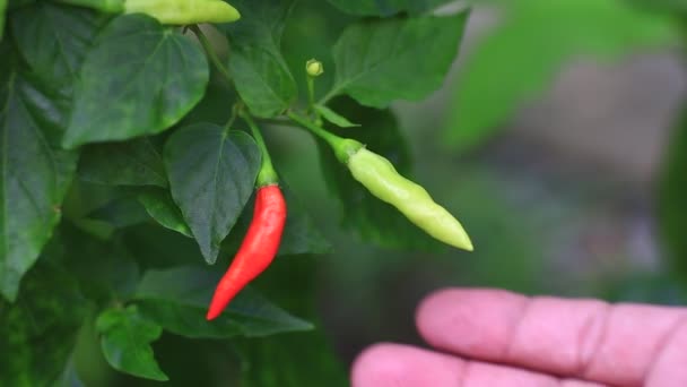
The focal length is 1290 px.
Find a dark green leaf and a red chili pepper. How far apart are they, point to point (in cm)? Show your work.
Dark green leaf: at (194, 299), depth ≈ 34.3 cm
Red chili pepper: at (253, 248), depth ≈ 30.5 cm
Gap across the image ≈ 2.4 cm
Depth gap = 34.3 − 30.5 = 3.8 cm
Distance = √(gap across the image² + depth gap²) = √(2.4² + 3.8²) = 4.5 cm
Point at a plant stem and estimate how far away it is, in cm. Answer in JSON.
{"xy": [329, 138], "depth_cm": 31.3}
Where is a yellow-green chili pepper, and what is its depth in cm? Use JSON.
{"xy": [393, 187], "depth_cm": 30.4}
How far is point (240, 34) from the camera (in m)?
0.314
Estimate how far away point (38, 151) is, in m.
0.300
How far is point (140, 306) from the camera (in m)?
0.348
